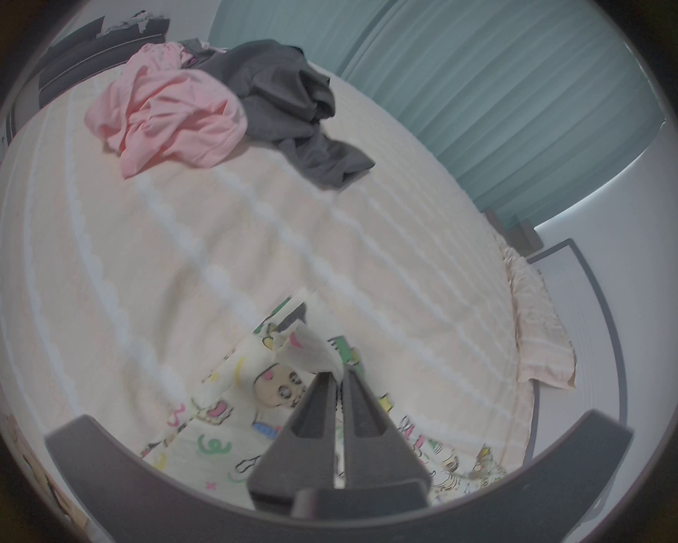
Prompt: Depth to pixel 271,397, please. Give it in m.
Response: Somewhere near 0.11 m.

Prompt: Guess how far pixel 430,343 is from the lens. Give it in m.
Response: About 0.21 m from the camera.

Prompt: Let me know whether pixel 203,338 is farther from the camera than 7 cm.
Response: Yes.

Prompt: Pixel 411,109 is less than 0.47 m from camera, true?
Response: No.

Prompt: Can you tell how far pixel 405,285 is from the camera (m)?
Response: 0.23 m from the camera.

